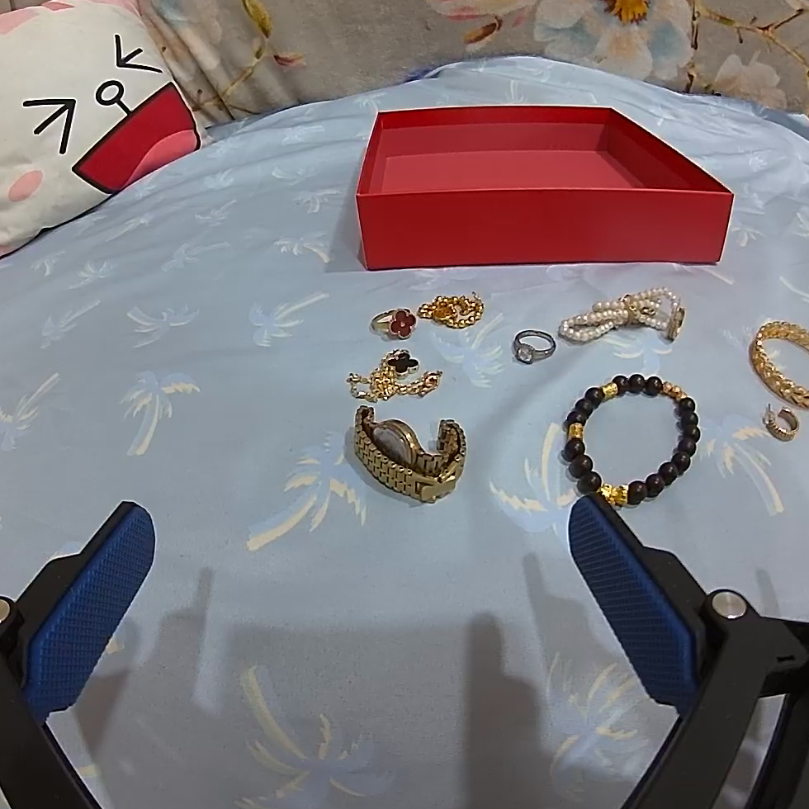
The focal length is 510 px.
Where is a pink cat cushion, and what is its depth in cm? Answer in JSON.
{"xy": [42, 113], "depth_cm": 42.6}
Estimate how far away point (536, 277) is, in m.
0.28
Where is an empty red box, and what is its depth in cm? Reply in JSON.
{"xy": [537, 204], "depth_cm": 26.7}
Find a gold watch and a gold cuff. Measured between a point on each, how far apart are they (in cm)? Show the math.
Gold watch: at (411, 451), depth ≈ 17.2 cm
Gold cuff: at (794, 364), depth ≈ 19.0 cm
Offset across the image ≈ 21.0 cm
Depth offset = 19.0 - 17.2 = 1.8 cm
Distance = √(offset across the image² + depth offset²) = √(21.0² + 1.8²) = 21.1 cm
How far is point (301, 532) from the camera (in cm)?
16.7
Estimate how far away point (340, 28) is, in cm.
55.9
